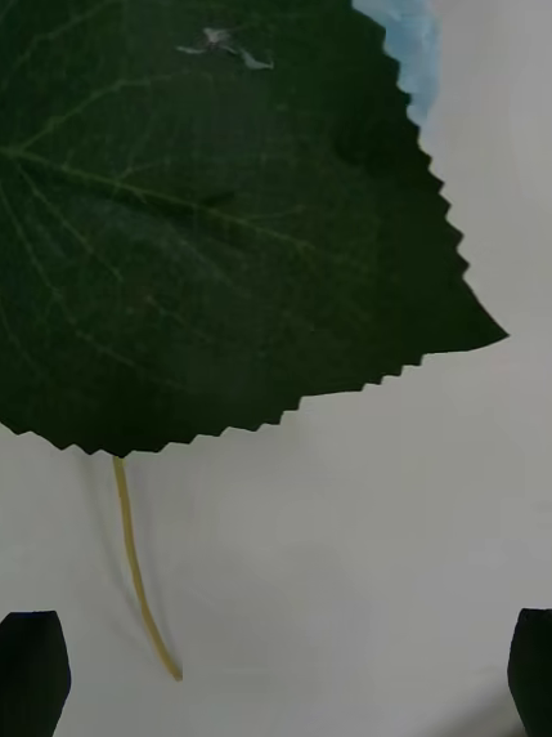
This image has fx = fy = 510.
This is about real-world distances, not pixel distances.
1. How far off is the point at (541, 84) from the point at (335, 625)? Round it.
My estimate is 23 centimetres.
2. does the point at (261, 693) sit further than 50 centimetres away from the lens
no
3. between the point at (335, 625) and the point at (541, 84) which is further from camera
That's the point at (335, 625).
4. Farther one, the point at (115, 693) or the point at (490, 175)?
That's the point at (115, 693).
